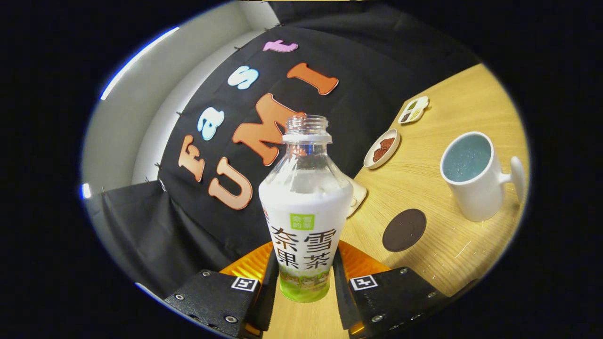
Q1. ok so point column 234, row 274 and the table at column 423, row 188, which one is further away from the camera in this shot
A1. The table at column 423, row 188 sits farther back.

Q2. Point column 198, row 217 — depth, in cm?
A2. Around 82.4 cm.

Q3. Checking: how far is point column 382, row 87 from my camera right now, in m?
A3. About 0.671 m.

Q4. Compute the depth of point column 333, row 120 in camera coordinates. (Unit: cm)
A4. That's 71.0 cm.

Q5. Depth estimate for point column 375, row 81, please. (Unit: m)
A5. About 0.669 m.

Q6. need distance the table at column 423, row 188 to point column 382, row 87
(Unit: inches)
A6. Roughly 30.0 in.

